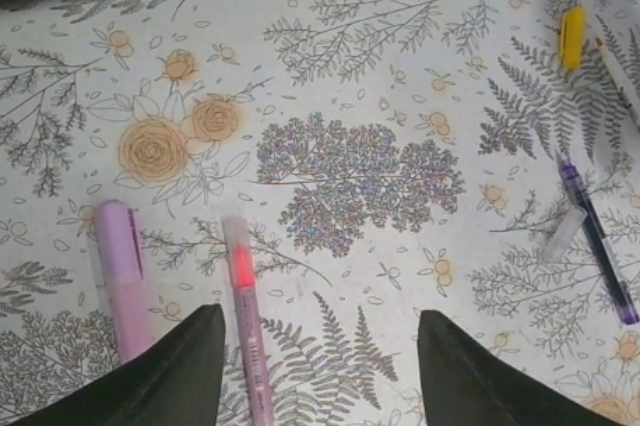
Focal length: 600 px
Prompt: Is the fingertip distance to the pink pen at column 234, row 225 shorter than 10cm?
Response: No.

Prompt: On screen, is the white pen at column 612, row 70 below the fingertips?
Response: No.

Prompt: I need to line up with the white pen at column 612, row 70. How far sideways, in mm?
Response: 196mm right.

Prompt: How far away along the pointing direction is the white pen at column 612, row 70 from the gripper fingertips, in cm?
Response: 28.1cm.

